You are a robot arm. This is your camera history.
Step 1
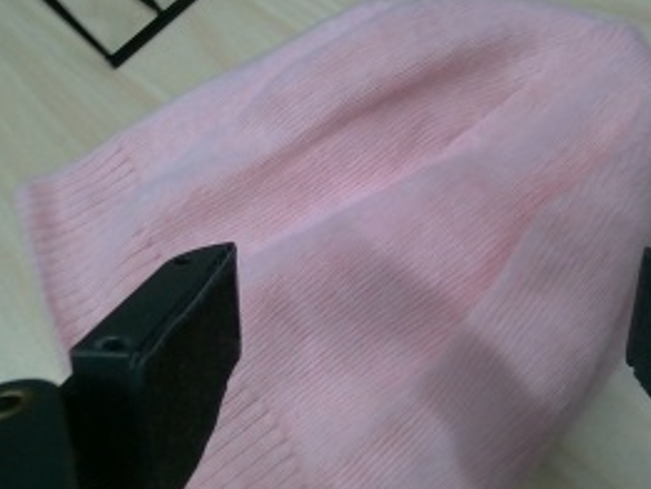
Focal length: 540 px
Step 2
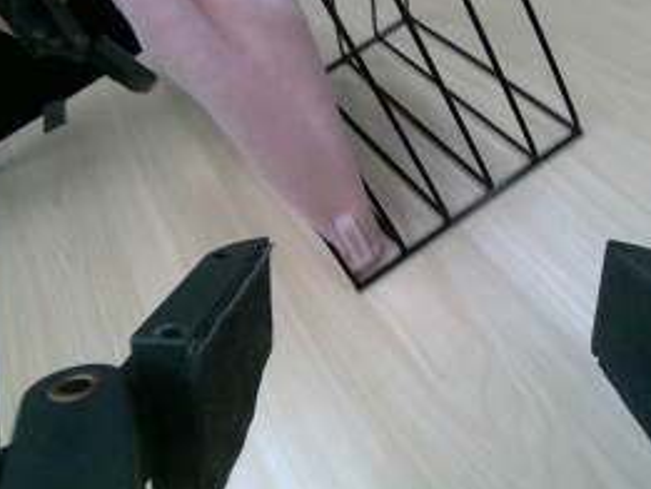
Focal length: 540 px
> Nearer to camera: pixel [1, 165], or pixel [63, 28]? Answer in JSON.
{"answer": "pixel [63, 28]"}
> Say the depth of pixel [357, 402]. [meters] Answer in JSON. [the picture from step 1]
{"answer_m": 0.167}
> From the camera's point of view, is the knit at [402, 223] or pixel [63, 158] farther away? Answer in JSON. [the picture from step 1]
{"answer": "pixel [63, 158]"}
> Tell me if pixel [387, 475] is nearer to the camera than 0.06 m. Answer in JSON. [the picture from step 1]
{"answer": false}
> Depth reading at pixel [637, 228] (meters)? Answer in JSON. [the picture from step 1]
{"answer_m": 0.162}
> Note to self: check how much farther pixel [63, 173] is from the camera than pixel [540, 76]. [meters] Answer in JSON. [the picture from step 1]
{"answer_m": 0.059}
